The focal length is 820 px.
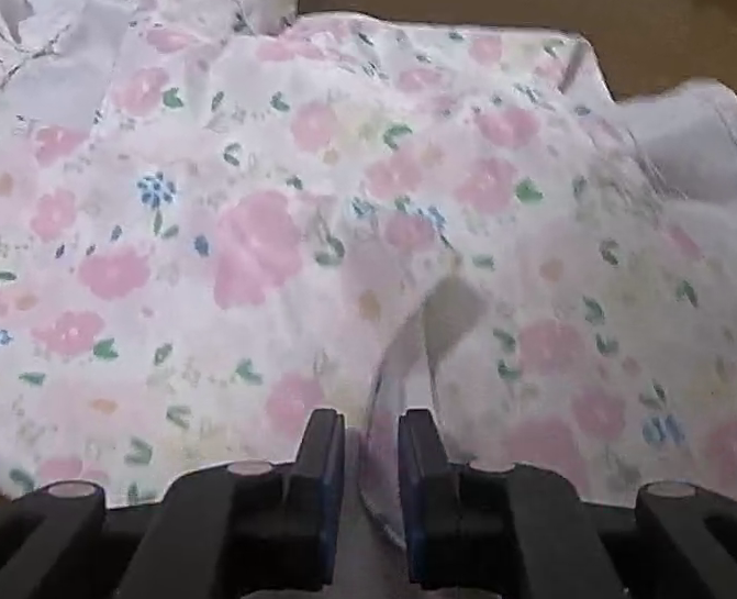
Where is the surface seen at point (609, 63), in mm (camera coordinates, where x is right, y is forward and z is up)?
(99, 316, 96)

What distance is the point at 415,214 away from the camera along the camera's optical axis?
19.4 centimetres

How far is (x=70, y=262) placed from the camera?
189mm

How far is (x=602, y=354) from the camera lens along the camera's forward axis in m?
0.17

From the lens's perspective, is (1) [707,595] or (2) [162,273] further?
(2) [162,273]

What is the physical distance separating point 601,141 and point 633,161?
0.01m

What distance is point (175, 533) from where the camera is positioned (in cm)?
8.1

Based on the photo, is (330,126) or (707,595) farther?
(330,126)

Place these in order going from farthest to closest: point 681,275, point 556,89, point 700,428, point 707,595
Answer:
point 556,89, point 681,275, point 700,428, point 707,595

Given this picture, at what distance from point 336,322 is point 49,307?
0.07 metres

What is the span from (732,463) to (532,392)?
4.4cm

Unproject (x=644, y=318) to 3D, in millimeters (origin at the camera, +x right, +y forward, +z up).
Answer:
(61, 175, -5)

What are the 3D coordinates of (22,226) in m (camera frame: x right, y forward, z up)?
(-0.089, 0.197, 0.018)

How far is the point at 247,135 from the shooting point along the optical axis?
21.8 centimetres

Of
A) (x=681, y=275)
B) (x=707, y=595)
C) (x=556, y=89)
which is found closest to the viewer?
(x=707, y=595)

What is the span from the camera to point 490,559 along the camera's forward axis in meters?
0.10

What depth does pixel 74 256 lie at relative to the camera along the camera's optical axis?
19.0cm

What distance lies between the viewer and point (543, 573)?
0.07 metres

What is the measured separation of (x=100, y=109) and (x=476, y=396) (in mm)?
141

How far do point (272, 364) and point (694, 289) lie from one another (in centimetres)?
9.8

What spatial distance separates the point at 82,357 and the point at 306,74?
0.11 m

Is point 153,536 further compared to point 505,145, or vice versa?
point 505,145

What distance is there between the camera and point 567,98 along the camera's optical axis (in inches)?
9.34
